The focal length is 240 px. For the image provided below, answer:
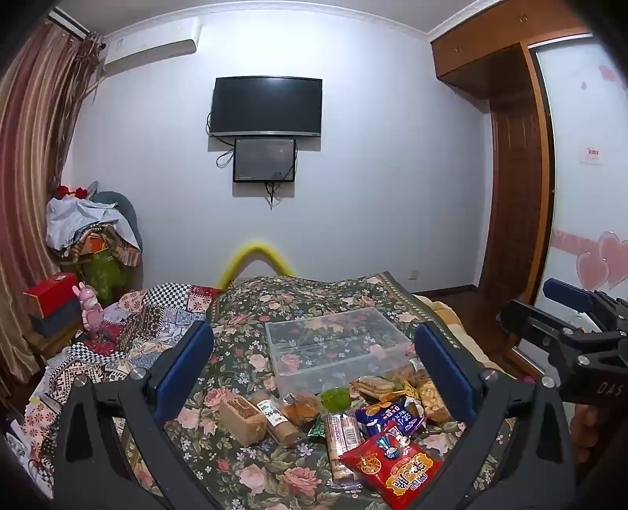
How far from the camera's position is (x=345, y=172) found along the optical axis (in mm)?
1621

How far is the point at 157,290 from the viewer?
0.93m

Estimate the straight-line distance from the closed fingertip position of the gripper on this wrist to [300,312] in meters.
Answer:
0.53

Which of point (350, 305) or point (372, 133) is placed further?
point (372, 133)

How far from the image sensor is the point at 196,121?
4.342 ft

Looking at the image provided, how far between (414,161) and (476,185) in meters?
0.79

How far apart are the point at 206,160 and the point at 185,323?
1.07 m

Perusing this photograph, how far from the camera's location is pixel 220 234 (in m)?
1.56

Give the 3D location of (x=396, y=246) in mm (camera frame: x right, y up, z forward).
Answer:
(650, 51, 1853)

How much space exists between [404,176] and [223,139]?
4.432ft

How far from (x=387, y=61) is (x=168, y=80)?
5.564ft

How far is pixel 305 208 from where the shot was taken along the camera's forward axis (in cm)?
163.1

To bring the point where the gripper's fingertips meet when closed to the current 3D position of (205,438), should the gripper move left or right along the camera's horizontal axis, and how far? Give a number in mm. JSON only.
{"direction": "left", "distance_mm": 171}

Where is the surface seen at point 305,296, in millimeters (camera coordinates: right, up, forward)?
(-32, -145, 797)

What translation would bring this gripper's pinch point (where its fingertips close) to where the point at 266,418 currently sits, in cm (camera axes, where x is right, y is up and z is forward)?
(-7.0, -20.8, 15.9)

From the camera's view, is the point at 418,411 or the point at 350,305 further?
the point at 350,305

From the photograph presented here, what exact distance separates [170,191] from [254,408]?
1.57m

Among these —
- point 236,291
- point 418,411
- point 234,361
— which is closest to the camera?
point 418,411

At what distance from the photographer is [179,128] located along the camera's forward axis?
1307 mm

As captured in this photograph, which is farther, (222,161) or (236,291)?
(222,161)

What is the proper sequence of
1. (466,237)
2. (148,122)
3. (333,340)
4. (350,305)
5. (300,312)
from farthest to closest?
(466,237), (148,122), (350,305), (300,312), (333,340)

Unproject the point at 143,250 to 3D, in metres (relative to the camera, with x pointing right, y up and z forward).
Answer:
(-1.260, 0.024, 1.450)

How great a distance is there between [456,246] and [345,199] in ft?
3.94

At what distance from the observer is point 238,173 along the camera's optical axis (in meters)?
1.41

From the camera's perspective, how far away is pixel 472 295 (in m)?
2.07

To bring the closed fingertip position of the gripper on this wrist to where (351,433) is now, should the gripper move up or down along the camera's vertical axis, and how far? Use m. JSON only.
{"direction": "down", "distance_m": 0.203}

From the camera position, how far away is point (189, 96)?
1259 mm
